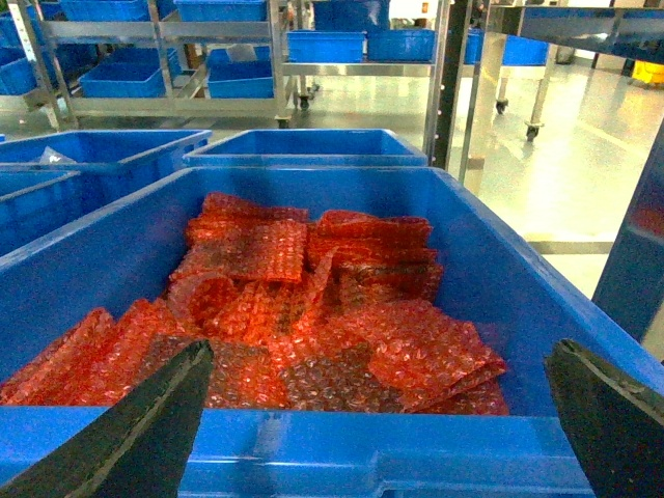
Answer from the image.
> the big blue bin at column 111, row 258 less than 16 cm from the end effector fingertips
no
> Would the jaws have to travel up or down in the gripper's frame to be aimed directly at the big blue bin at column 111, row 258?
down
